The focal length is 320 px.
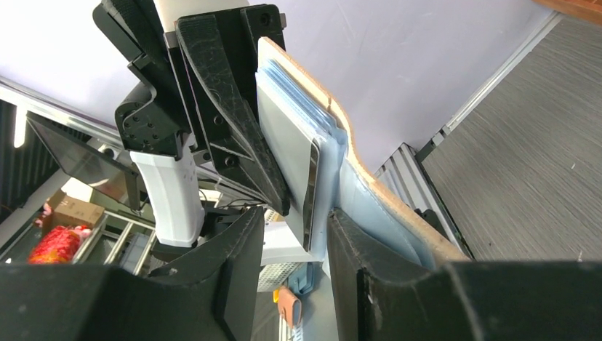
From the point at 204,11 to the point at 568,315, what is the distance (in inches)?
8.24

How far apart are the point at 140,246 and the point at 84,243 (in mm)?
589

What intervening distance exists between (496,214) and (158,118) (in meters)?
0.455

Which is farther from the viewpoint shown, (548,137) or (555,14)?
(555,14)

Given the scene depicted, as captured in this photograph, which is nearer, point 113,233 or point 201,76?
point 201,76

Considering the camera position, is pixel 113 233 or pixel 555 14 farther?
pixel 113 233

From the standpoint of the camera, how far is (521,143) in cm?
45.7

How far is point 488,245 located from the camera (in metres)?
0.437

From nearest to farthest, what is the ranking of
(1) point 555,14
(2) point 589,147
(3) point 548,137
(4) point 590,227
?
(4) point 590,227 → (2) point 589,147 → (3) point 548,137 → (1) point 555,14

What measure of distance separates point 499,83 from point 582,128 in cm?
18.1

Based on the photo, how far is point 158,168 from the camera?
13.62 inches

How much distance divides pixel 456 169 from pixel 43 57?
79.4 centimetres

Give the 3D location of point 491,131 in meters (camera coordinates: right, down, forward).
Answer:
(0.313, -0.064, 0.516)

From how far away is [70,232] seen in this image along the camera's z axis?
11.103ft

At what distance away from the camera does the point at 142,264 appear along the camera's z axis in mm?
3725

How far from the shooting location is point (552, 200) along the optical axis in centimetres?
38.8

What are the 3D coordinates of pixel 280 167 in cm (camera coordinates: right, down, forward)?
(-1.1, -0.2, 16.6)

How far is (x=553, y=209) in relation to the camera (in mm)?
381

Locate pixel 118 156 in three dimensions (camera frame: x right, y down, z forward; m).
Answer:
(-0.403, -0.031, 0.688)

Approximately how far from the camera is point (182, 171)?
0.361 metres

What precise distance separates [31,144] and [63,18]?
380.3 centimetres

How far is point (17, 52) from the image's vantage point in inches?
23.24

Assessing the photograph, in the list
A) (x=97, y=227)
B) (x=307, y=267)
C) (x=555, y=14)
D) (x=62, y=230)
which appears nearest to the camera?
(x=555, y=14)
